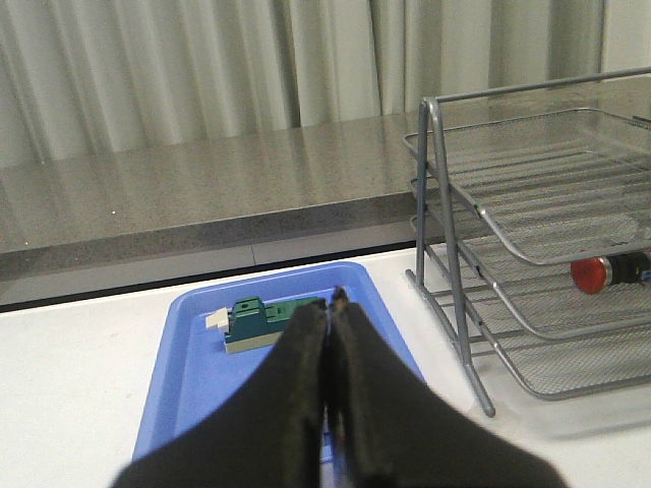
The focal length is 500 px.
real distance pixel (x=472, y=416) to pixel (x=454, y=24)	108.1 cm
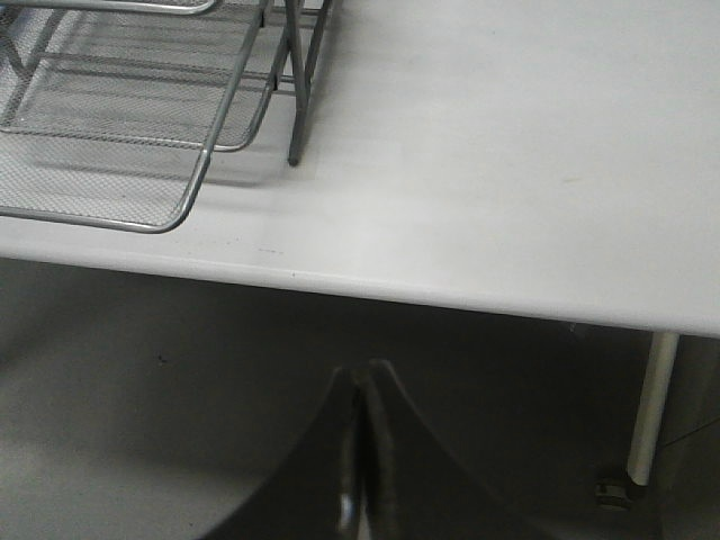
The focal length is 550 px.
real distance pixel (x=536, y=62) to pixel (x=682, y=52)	14.6 cm
